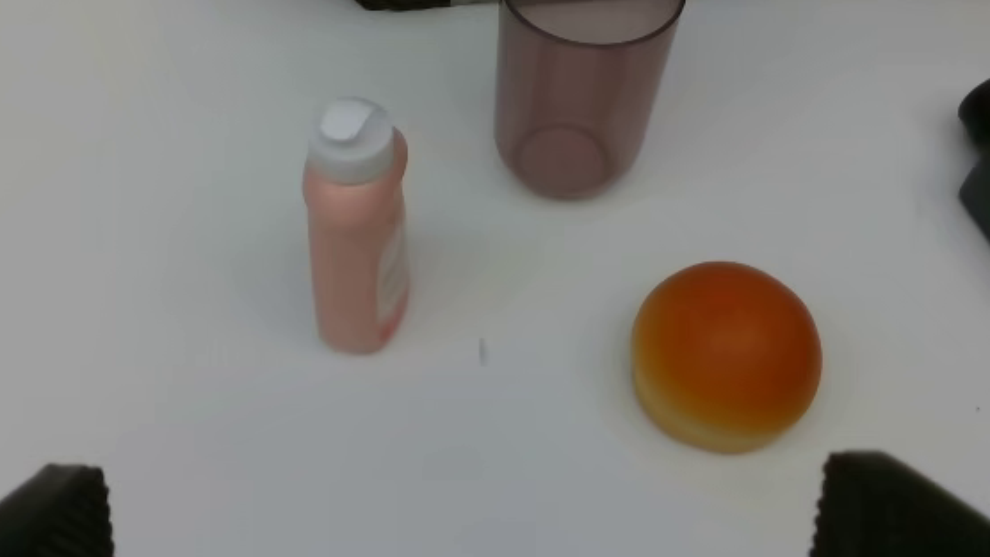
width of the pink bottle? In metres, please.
0.034 metres
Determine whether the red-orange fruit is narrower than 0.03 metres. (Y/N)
N
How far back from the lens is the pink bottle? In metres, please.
0.353 metres
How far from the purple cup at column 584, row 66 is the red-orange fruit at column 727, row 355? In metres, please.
0.113 metres
